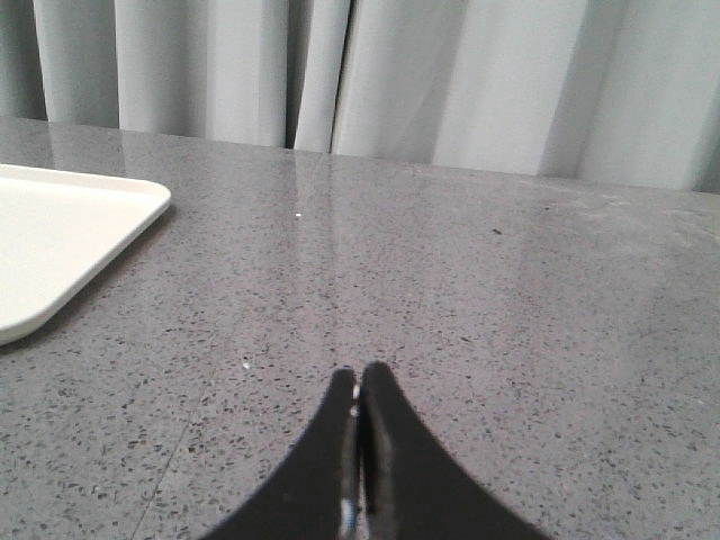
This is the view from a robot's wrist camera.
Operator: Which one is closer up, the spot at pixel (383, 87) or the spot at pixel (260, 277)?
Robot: the spot at pixel (260, 277)
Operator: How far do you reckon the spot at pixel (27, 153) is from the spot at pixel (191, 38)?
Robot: around 21.5 cm
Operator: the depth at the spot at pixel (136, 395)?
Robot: around 23.7 cm
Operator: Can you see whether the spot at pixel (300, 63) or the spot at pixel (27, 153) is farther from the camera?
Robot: the spot at pixel (300, 63)
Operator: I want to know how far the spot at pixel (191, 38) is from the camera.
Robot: around 61.5 cm
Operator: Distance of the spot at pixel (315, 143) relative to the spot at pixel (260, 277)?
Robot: around 31.5 cm
